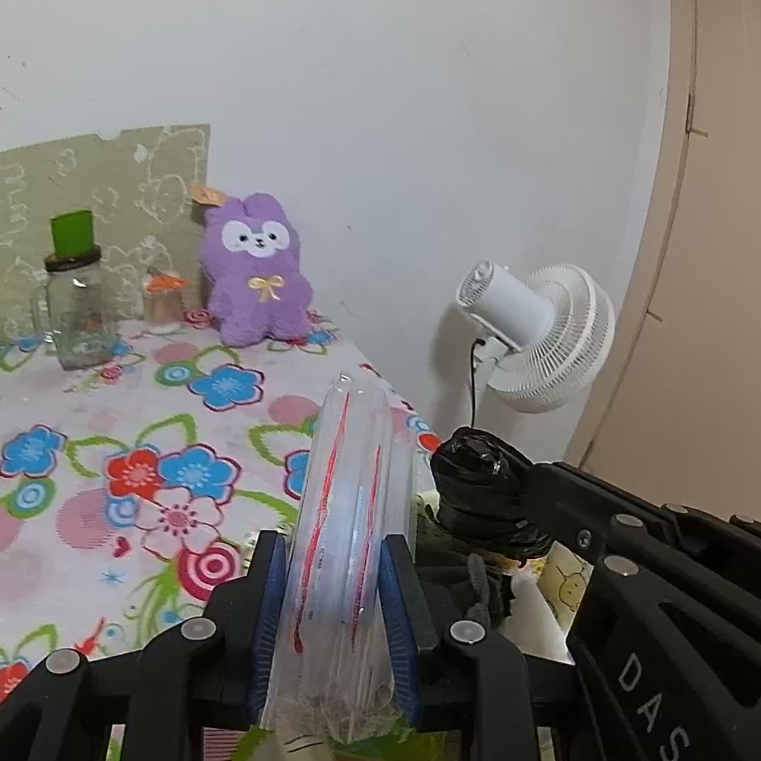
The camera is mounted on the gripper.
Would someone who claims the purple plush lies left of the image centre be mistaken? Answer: no
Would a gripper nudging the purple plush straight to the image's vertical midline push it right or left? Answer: right
